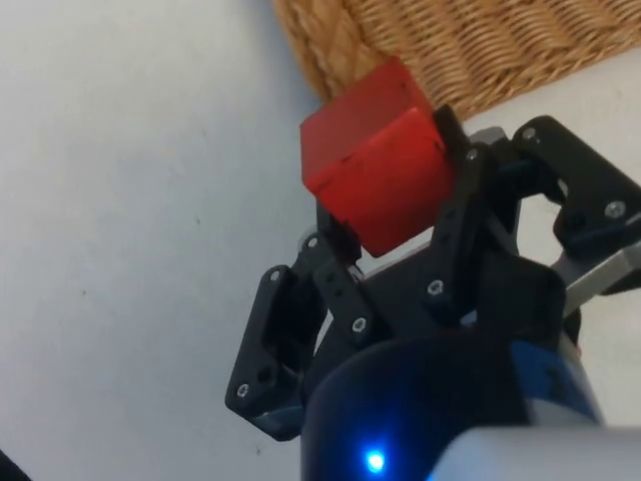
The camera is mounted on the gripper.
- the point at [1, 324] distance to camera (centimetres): 49.7
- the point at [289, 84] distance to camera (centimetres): 39.4
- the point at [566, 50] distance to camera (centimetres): 35.2
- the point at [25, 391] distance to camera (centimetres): 53.7
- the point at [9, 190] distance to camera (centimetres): 43.3
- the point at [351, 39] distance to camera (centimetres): 35.7
